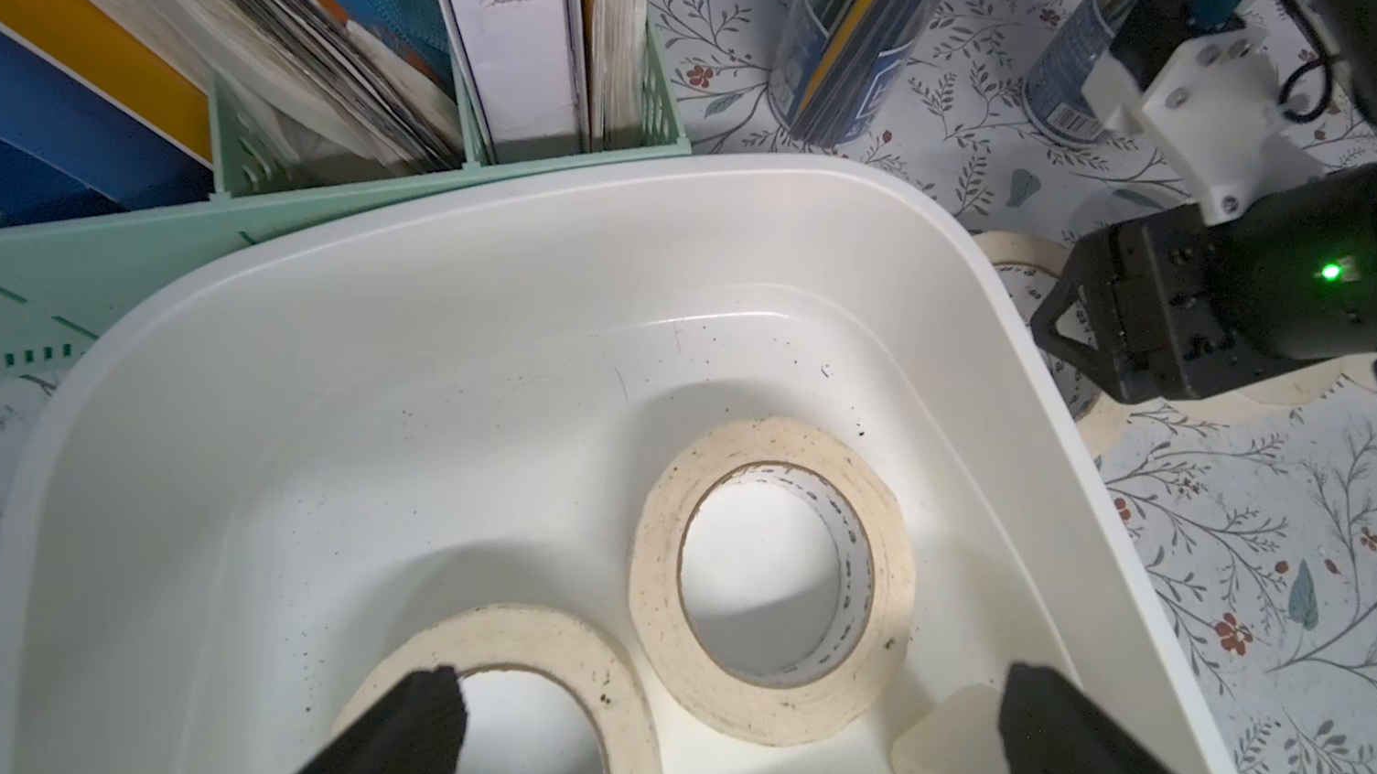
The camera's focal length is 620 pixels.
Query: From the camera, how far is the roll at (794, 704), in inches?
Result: The depth is 9.0 in.
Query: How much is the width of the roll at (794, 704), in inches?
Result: I'd put it at 4.5 in.
